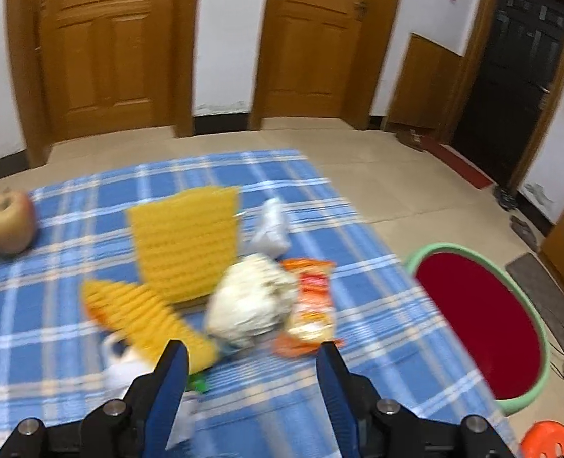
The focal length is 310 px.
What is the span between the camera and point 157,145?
1.59m

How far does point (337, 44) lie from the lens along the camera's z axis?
194.4 cm

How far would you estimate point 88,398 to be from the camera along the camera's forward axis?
6.20 inches

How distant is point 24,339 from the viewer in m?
0.17

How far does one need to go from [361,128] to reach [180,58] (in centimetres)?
143.7

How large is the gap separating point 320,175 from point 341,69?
81.15 inches

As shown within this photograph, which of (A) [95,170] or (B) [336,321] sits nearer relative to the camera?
(B) [336,321]

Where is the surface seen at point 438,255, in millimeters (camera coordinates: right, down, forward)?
(215, 31, 385)

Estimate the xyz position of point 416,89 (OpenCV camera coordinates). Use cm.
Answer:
(112.3, -117.5, 220.5)

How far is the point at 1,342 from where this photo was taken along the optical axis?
0.536ft

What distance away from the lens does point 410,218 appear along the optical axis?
1.44 m

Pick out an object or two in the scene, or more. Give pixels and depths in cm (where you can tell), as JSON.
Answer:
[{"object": "clear plastic bag", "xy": [272, 227]}, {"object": "blue plaid tablecloth", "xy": [23, 354], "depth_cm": 16.4}, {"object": "crumpled white paper ball", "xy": [252, 300], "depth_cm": 18.5}, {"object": "apple", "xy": [8, 222], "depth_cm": 21.0}, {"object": "orange snack wrapper", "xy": [310, 307], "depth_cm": 22.9}, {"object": "yellow ridged foam sheet", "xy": [187, 245], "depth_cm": 20.8}]

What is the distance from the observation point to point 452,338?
25.3 cm

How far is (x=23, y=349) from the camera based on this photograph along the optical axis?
16.8cm

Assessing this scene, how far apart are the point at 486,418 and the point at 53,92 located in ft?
7.04

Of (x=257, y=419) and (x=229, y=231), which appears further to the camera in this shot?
(x=229, y=231)

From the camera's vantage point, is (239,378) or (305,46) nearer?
(239,378)

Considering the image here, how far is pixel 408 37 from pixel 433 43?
26.0cm
